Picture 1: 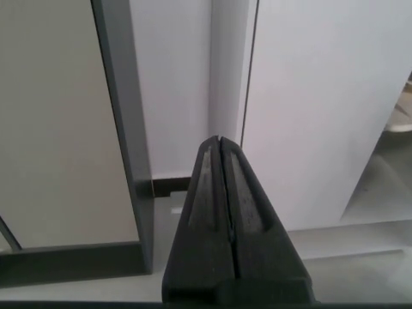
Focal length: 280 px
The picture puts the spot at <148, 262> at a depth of 66.0 cm.
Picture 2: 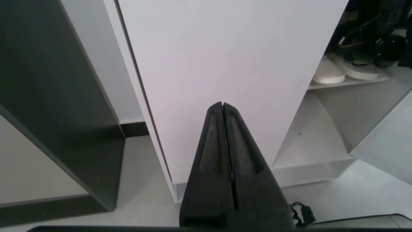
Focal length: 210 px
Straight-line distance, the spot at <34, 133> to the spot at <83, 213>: 36.9 cm.
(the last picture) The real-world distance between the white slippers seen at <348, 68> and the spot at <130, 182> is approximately 69.8 cm.
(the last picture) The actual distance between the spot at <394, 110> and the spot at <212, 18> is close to 46.8 cm.
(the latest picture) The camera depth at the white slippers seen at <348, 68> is 47.9 cm.
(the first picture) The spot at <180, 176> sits 90.0 cm from the camera.
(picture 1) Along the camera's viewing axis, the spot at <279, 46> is 40.6 cm out.
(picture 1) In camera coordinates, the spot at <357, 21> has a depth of 40.3 cm.
